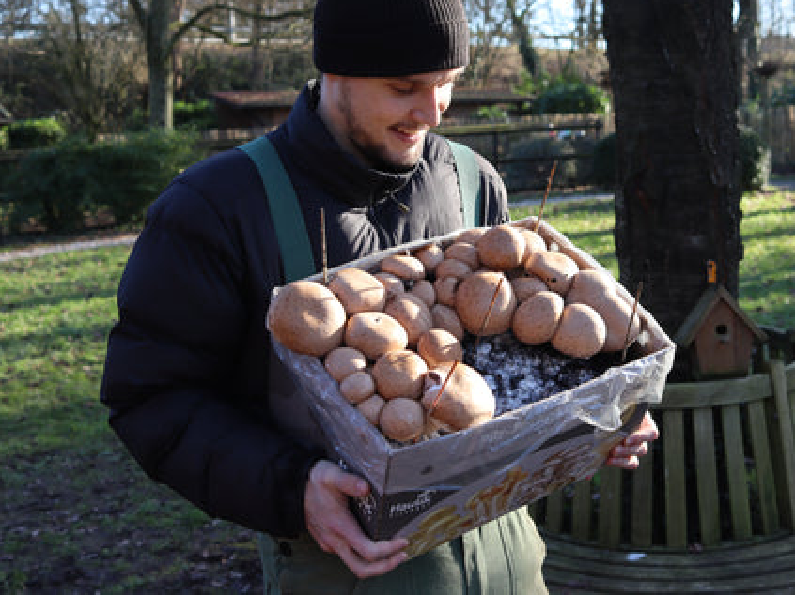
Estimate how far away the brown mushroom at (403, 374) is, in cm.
137.2
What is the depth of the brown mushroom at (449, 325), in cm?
156.9
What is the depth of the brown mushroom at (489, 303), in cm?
156.8
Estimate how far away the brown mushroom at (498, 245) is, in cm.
166.6
